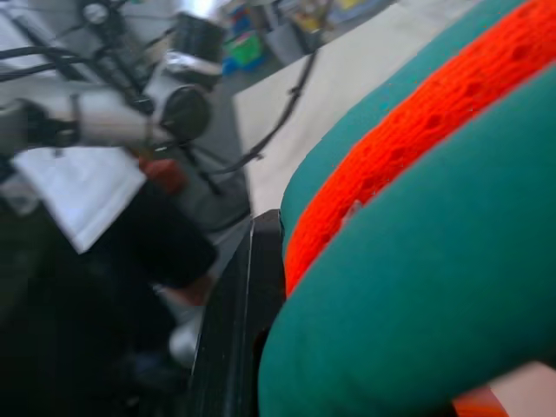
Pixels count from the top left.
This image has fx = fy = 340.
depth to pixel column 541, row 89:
44 mm
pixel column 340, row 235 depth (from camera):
61 mm
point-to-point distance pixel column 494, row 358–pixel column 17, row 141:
361 mm
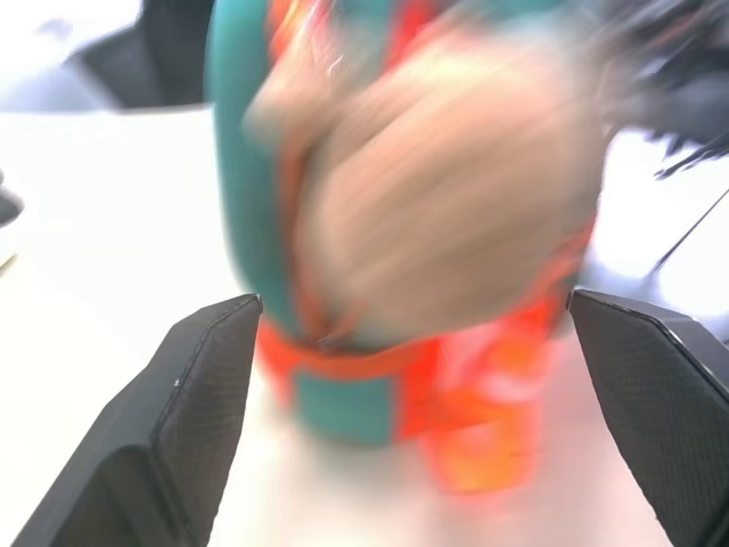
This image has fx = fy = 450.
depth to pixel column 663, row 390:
72 mm
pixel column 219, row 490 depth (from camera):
76 mm
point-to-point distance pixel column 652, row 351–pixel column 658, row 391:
7 mm
